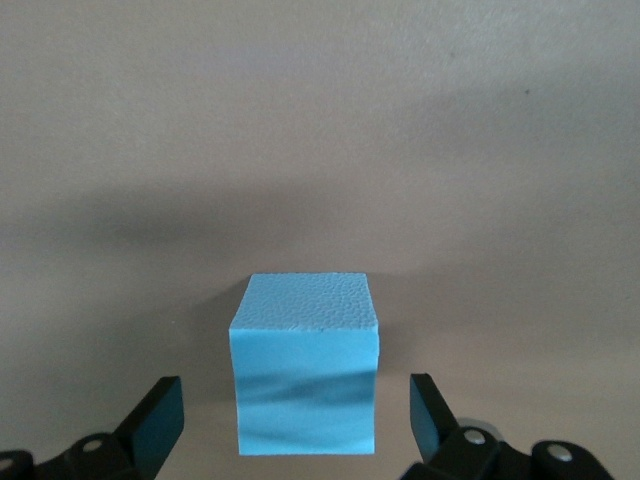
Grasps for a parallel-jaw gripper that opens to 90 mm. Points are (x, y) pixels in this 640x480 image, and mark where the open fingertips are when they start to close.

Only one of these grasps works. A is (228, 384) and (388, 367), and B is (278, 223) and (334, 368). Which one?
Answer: A

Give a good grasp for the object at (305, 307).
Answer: [[224, 354], [389, 351]]

